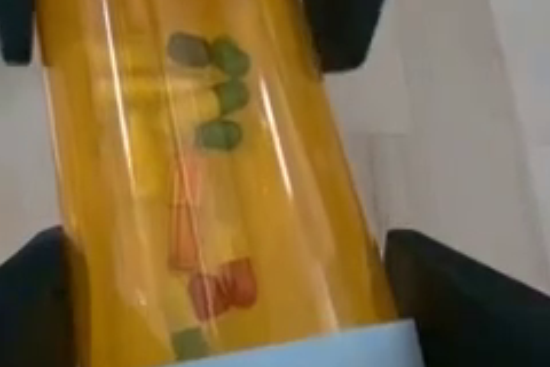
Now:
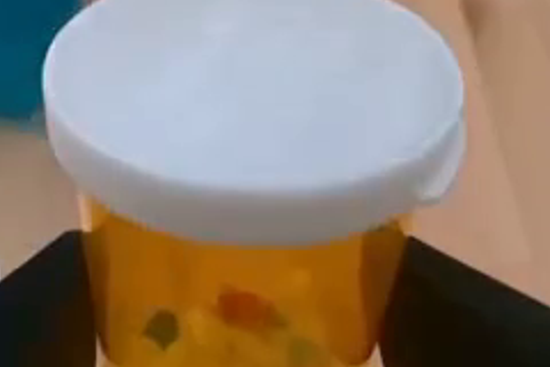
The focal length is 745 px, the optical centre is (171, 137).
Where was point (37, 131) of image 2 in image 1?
out of view
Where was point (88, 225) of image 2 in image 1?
on the gripper
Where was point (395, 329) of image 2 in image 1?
on the gripper
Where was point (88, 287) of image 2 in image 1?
on the gripper
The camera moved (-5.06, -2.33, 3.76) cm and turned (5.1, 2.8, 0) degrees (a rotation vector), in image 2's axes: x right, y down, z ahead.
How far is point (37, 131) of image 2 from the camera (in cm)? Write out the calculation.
Match in image 1: out of view, so can't triangulate
Estimated depth ≈ 28.3 cm
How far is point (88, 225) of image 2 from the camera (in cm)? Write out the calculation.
Match in image 1: it moves with the camera, so can't triangulate
Estimated depth ≈ 8.4 cm
